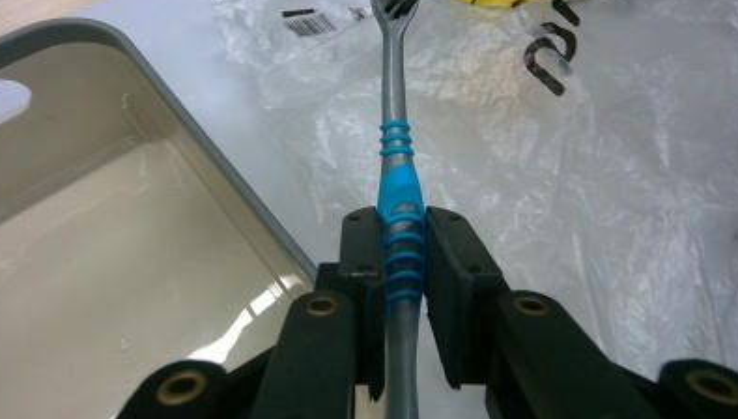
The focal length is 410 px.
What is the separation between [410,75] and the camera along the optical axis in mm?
311

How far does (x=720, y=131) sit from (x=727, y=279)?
122 millimetres

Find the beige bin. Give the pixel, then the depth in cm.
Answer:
(92,270), 23.6 cm

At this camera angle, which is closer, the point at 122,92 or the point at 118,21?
the point at 122,92

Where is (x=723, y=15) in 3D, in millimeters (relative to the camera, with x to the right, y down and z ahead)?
(323, -176, 370)

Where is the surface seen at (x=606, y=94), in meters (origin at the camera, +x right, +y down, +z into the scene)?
(0.188, -0.091, 0.320)

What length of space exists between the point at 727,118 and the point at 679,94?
0.128 feet

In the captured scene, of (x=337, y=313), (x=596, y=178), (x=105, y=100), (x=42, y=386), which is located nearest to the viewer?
(x=337, y=313)

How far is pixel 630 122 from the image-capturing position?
1.015ft

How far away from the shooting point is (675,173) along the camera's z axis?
29.3cm

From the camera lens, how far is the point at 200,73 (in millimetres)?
303

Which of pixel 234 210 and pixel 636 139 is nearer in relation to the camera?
pixel 234 210

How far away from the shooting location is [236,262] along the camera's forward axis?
0.800ft

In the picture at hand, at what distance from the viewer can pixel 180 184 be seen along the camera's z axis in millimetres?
262

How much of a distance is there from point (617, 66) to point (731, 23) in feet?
0.443

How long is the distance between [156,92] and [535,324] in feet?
0.671

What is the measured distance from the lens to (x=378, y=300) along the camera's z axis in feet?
0.248

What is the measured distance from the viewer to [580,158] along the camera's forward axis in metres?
0.293
